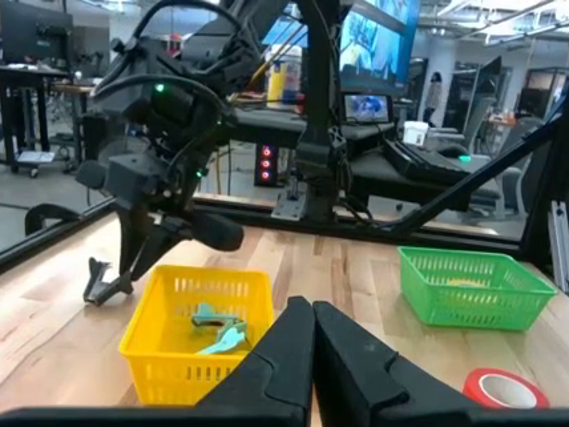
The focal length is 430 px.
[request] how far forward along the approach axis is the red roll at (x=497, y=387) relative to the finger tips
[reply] 21.0 cm
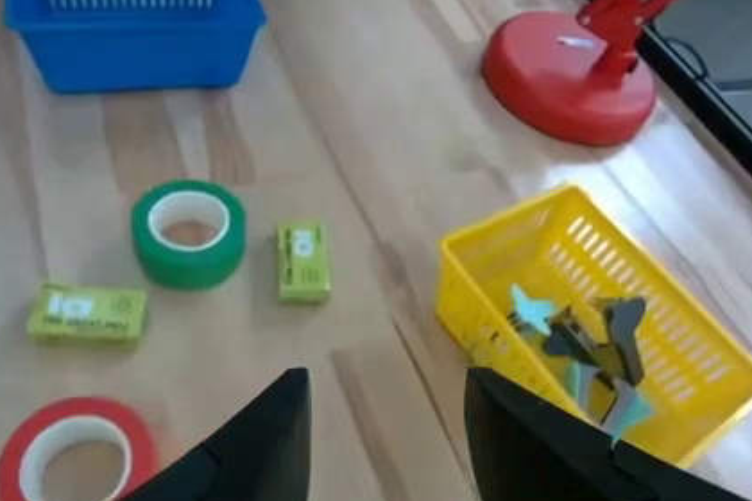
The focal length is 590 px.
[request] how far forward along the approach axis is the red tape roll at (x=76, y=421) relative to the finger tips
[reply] 12.2 cm
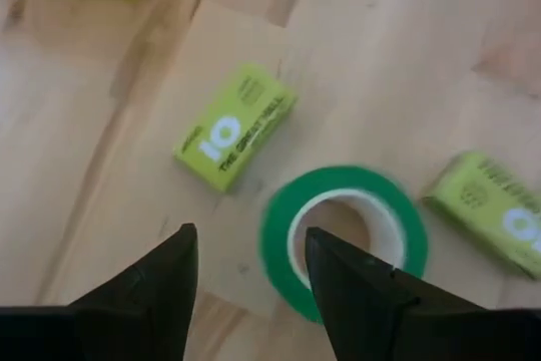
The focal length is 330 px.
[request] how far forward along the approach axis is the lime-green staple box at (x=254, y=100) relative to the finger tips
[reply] 5.1 cm
